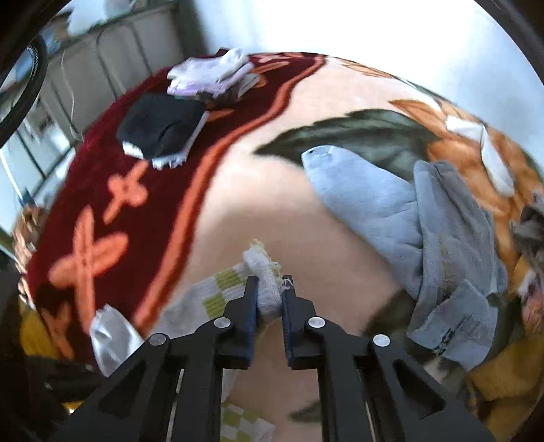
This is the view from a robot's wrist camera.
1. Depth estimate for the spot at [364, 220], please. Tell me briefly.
The range from the camera to the spot at [364, 220] is 16.2cm.
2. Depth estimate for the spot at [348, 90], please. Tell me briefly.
The range from the camera to the spot at [348, 90] is 30.8cm.
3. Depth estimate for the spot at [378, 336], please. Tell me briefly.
The range from the camera to the spot at [378, 336] is 6.7cm.
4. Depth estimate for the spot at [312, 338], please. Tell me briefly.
The range from the camera to the spot at [312, 338] is 7.2cm.
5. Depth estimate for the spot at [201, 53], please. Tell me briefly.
The range from the camera to the spot at [201, 53] is 57.4cm.
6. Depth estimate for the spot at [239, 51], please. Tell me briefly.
The range from the camera to the spot at [239, 51] is 30.8cm.
